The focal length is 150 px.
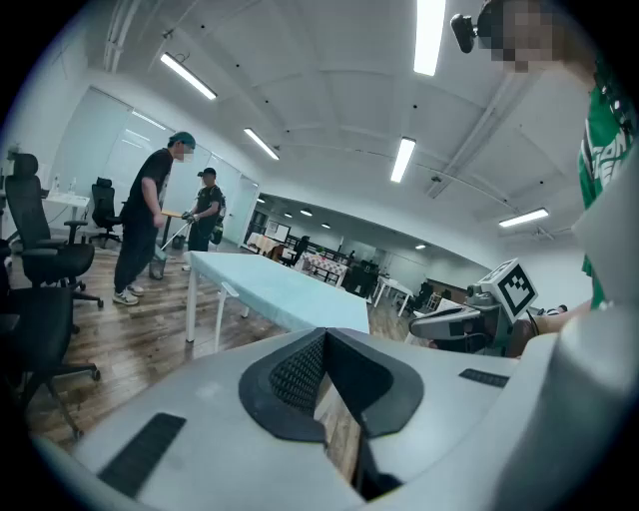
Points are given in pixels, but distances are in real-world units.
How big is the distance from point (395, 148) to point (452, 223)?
2.51 metres

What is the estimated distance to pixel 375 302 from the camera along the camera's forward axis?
3735 millimetres

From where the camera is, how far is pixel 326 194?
433.9cm

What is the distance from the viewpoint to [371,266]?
2.77m

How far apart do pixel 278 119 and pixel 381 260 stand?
5.35 meters

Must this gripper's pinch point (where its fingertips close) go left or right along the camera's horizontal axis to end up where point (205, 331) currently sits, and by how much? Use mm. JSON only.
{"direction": "left", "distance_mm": 1060}

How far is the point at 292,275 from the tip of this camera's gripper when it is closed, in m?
1.17

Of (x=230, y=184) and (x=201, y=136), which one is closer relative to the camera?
(x=201, y=136)

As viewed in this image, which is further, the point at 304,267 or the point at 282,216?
the point at 282,216

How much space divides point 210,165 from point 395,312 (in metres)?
6.46

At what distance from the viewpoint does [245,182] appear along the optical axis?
4.42 metres

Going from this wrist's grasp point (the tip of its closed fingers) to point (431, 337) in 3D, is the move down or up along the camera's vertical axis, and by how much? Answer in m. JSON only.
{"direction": "down", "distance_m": 0.065}

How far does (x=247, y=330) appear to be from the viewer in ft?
4.50

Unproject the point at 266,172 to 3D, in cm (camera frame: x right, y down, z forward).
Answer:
(-202.7, -302.5, 487.2)

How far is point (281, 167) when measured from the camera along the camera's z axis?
186.15 inches

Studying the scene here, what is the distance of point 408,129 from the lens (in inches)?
80.77

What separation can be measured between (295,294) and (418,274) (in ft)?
17.63

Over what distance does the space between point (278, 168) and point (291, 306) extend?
543.6cm

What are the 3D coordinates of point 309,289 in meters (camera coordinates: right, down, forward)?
(-0.094, 0.243, 1.051)

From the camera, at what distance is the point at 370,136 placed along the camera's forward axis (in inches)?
107.63

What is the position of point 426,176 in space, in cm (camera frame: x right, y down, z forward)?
(254.5, -194.5, 300.6)

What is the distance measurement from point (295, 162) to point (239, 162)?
5.905ft

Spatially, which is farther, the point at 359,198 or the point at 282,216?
the point at 282,216

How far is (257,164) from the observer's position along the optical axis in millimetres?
4336

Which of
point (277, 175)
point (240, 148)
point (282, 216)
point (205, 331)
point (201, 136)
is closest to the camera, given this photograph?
point (205, 331)

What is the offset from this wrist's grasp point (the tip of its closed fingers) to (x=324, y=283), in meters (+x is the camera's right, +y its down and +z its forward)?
(0.017, 0.208, 1.269)

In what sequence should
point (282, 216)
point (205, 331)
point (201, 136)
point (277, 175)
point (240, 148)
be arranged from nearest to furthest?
point (205, 331), point (201, 136), point (240, 148), point (277, 175), point (282, 216)
